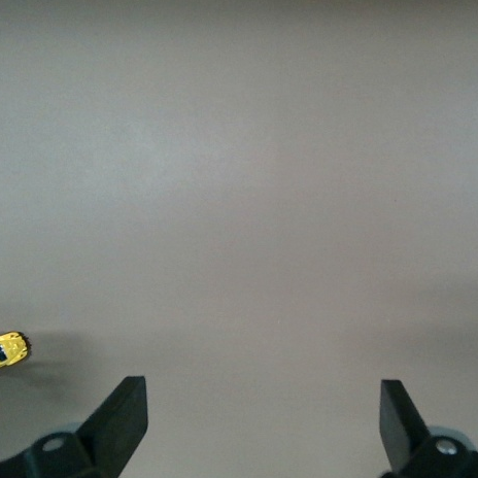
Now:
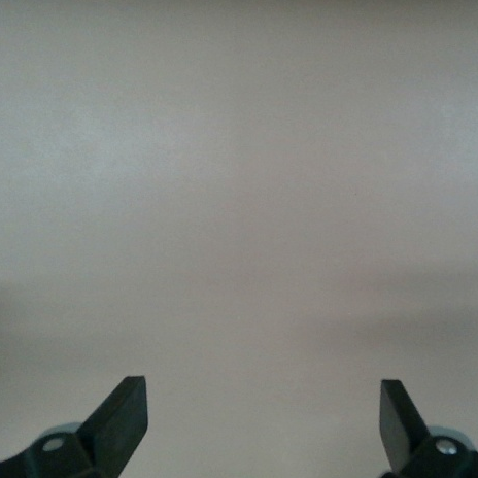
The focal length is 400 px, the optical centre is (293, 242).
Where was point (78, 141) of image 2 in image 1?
[132, 153]
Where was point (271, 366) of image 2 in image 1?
[310, 369]
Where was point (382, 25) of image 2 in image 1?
[422, 32]
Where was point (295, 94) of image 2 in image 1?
[334, 103]
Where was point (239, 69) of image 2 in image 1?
[281, 81]
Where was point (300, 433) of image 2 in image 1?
[338, 437]
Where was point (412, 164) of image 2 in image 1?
[453, 169]
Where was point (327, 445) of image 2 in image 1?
[365, 451]
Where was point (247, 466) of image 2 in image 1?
[286, 467]
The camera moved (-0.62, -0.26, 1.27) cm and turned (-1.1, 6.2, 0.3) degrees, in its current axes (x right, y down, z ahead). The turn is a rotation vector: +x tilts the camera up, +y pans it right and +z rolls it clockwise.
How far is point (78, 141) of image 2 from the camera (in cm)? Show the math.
Same point in image 1: (132, 153)
Lens distortion: small
With the camera's turn undone = (132, 153) rotated by (1.1, -6.2, -0.3) degrees = (78, 141)
Shift in x = 78 - 78 = 0 px, too small to triangulate
Depth: about 52.6 cm
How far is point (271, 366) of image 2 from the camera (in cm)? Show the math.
Same point in image 1: (310, 369)
Lens distortion: small
With the camera's turn undone = (310, 369) rotated by (1.1, -6.2, -0.3) degrees = (267, 361)
Shift in y = 361 - 366 = -5 px, too small to triangulate
Depth: about 57.8 cm
